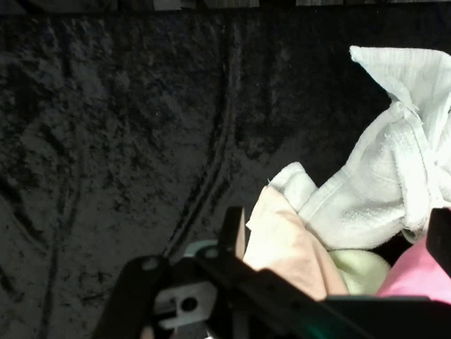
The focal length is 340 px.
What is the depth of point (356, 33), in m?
0.377
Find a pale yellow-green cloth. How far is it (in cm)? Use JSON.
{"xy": [360, 268], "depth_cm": 37.0}
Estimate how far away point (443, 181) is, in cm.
36.2
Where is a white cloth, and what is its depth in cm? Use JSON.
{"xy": [416, 132], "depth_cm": 32.3}
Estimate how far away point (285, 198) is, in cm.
38.3
